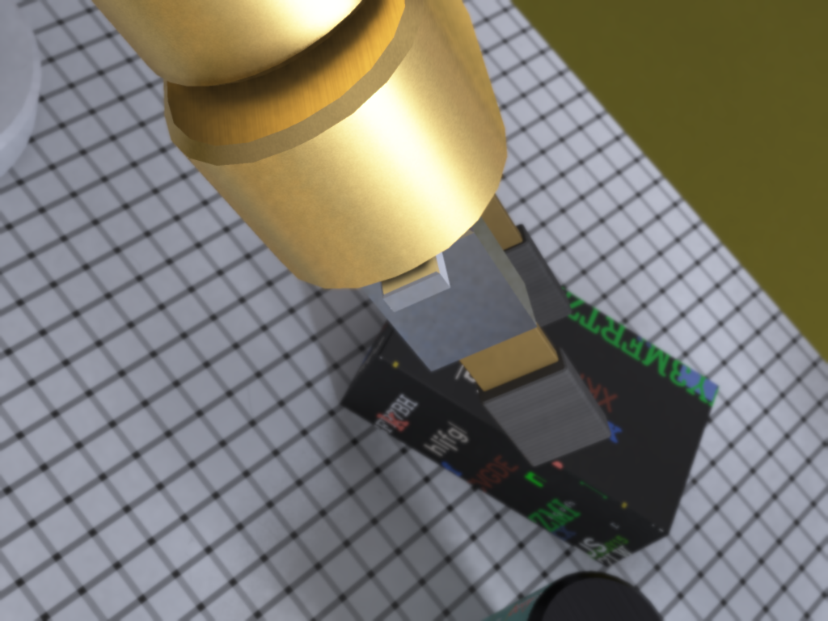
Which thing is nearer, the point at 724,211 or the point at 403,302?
the point at 403,302

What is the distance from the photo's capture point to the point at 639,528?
56.4 centimetres

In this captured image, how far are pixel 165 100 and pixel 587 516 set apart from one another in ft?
1.313

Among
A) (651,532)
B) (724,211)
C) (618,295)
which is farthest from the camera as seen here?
(724,211)

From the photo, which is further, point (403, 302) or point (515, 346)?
point (515, 346)

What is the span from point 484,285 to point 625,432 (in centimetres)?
33.7

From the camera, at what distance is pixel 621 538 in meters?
0.579

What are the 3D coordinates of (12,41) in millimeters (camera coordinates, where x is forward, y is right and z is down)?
(580, -197, -132)

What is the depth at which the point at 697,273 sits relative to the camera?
72.0 centimetres

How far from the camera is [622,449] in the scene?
22.38 inches

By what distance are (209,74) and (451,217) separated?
0.170 feet

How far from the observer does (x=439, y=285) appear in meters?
0.233

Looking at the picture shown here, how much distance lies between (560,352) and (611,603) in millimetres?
198

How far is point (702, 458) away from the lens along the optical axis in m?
0.660

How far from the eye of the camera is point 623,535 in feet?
1.888

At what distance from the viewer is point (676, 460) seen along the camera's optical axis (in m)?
0.577

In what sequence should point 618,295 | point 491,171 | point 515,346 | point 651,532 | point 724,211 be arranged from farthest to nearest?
point 724,211
point 618,295
point 651,532
point 515,346
point 491,171

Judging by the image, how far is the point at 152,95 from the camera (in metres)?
0.638

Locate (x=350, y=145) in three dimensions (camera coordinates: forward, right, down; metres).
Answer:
(0.204, -0.011, -0.028)

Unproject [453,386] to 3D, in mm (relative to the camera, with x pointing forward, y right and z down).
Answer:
(551, 18, 35)

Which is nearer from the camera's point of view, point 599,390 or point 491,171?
point 491,171

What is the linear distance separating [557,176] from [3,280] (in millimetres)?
328

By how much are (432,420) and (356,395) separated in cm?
4.1
